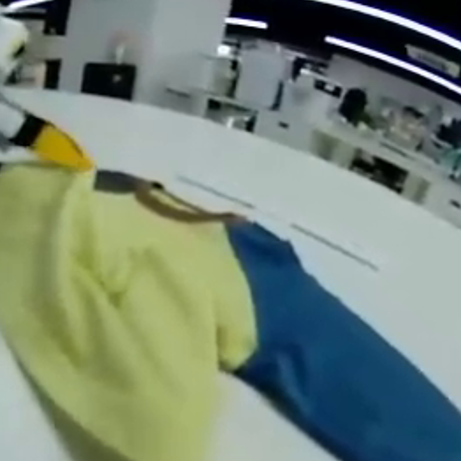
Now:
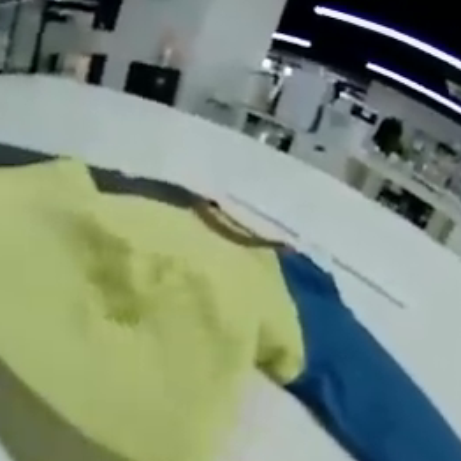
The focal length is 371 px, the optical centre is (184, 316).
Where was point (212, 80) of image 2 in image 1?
[167, 71]
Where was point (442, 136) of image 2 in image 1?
[408, 100]
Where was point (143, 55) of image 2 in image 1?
[97, 55]
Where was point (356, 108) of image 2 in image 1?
[319, 82]
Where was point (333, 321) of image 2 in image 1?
[294, 291]
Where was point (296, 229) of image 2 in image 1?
[253, 202]
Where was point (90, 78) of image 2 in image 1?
[48, 84]
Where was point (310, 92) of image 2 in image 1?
[269, 71]
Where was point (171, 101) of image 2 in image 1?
[129, 96]
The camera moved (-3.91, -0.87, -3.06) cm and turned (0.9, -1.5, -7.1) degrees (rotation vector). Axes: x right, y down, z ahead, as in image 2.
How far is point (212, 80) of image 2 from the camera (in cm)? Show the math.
Match in image 1: (167, 71)
Lens distortion: too large to triangulate
Depth: about 256.1 cm
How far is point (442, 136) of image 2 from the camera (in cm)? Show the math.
Match in image 1: (408, 100)
Lens distortion: too large to triangulate
Depth: about 432.1 cm
